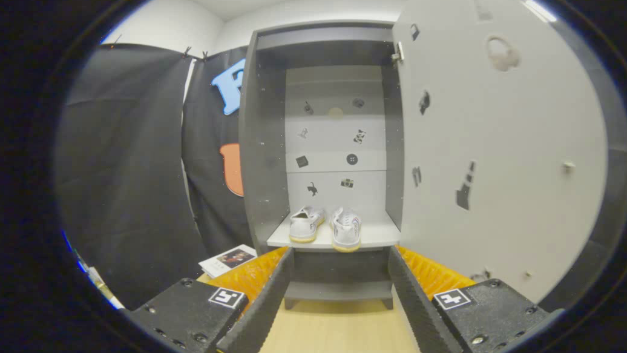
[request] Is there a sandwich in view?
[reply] nope
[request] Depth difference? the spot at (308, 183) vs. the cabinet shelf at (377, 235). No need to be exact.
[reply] The spot at (308, 183) is 22cm farther back.
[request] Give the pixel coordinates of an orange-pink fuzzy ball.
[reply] This image doesn't seem to have an orange-pink fuzzy ball in it.
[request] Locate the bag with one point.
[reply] This photo doesn't show any bag.
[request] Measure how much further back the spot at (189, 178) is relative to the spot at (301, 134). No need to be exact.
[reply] Close to 26cm.
